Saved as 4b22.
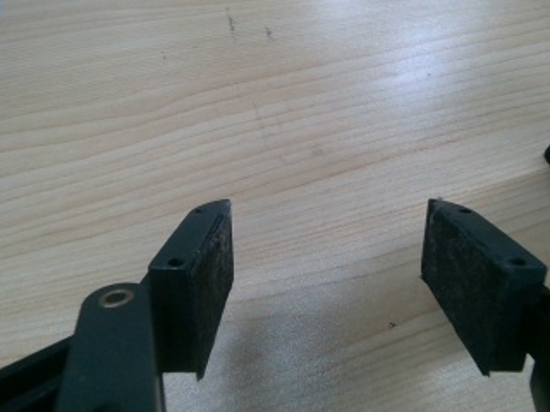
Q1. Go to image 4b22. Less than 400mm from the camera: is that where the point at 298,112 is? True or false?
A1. true

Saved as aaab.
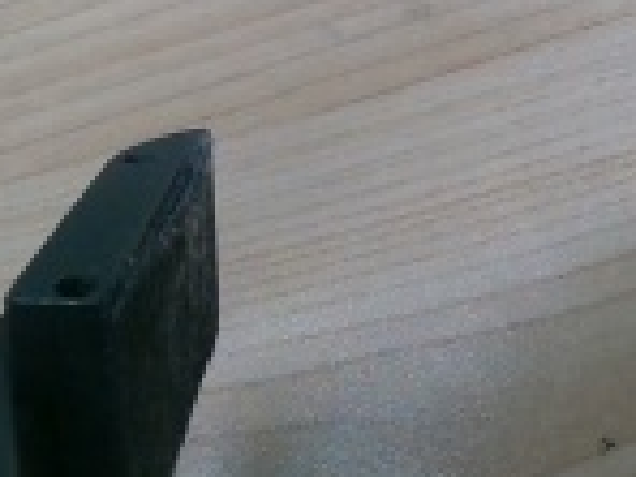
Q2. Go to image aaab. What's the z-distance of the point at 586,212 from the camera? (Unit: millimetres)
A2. I'd estimate 142mm.

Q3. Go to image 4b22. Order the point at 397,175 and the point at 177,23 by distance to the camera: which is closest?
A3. The point at 397,175, it seems.

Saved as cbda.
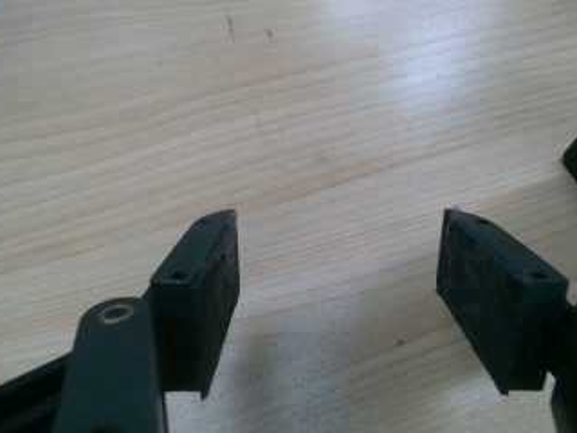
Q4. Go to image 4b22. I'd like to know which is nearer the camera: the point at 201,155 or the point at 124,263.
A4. Going with the point at 124,263.

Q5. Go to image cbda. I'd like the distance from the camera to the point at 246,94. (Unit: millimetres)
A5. 196mm from the camera.

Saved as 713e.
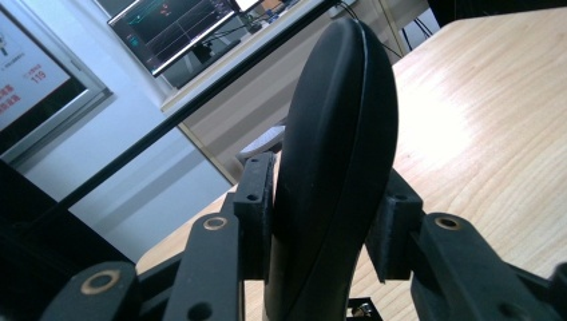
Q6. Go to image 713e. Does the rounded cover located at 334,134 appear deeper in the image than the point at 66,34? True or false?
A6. false

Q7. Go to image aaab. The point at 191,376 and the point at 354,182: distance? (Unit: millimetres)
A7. Straight line: 60mm.

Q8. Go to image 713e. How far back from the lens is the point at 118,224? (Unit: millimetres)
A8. Approximately 1470mm.

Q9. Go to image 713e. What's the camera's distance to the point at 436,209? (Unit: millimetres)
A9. Roughly 280mm.

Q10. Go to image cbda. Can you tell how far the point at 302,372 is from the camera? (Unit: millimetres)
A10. 119mm or so.

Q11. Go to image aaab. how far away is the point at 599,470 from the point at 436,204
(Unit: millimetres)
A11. Just about 46mm.

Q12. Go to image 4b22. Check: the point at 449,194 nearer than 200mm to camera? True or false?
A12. true

